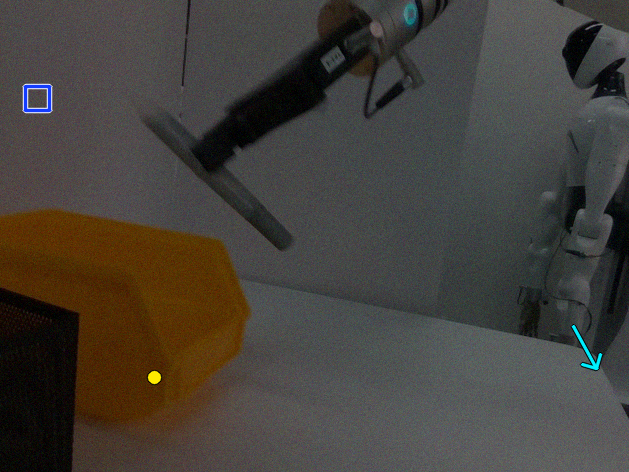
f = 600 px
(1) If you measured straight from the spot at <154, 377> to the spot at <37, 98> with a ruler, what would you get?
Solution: 0.35 meters
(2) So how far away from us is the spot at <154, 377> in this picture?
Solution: 0.41 meters
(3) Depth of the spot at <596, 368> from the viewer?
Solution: 0.68 meters
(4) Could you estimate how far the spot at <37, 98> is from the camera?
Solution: 0.60 meters
